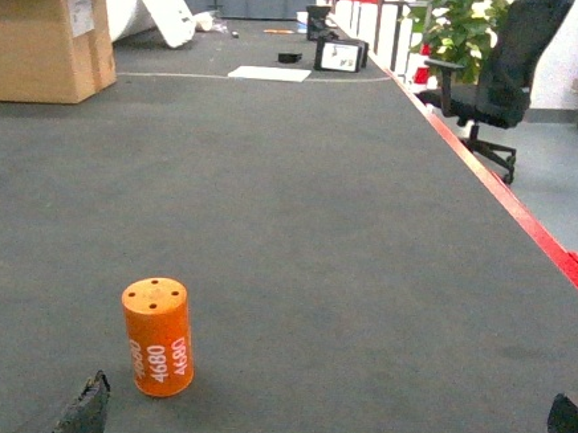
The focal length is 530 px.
The true width of the orange cap is 1.7 in.
The physical length of the orange cap comes to roughly 3.5 in.
The orange cap appears at a camera distance of 14.7 in.
